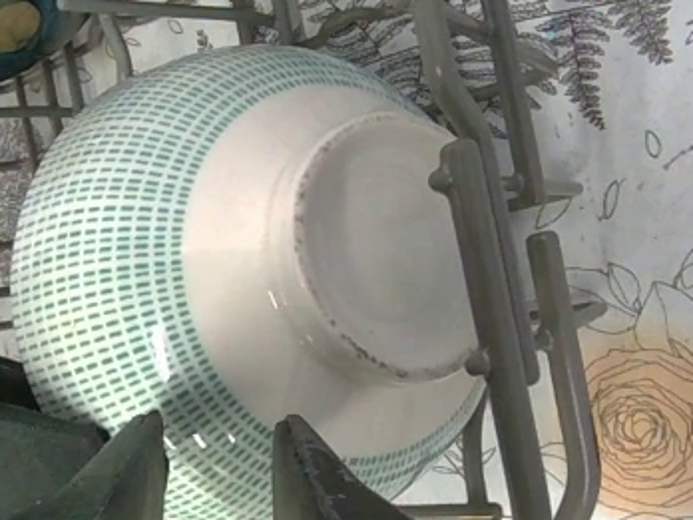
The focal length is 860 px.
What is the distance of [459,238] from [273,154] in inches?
1.38

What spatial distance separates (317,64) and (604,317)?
3.78 inches

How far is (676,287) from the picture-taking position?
211 millimetres

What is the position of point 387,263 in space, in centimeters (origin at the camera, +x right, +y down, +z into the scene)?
(0.6, 0.1, 14.9)

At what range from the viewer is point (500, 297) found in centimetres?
14.8

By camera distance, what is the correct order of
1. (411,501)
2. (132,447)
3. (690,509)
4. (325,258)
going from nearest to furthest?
(132,447) → (325,258) → (690,509) → (411,501)

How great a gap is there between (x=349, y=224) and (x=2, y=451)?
0.076 metres

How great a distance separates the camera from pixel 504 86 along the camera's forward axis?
211 mm

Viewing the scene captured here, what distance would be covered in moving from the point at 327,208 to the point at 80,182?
0.051 m

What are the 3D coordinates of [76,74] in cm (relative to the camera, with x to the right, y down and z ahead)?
(-9.4, -6.5, 29.5)

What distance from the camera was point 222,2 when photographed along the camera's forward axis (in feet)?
0.877

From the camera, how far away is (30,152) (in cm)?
30.9

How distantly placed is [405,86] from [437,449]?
0.107 meters

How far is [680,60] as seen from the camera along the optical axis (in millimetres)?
209

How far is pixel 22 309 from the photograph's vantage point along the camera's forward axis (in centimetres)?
16.5

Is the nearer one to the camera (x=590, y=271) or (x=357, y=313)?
(x=357, y=313)

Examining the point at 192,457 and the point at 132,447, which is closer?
the point at 132,447

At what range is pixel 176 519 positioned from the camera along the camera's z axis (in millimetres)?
162

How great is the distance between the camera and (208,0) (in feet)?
0.887

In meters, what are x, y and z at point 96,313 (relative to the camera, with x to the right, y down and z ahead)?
(-0.046, 0.010, 0.154)

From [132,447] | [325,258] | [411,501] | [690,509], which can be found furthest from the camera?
[411,501]

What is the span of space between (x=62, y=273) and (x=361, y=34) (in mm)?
123

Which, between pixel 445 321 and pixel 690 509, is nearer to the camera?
pixel 445 321
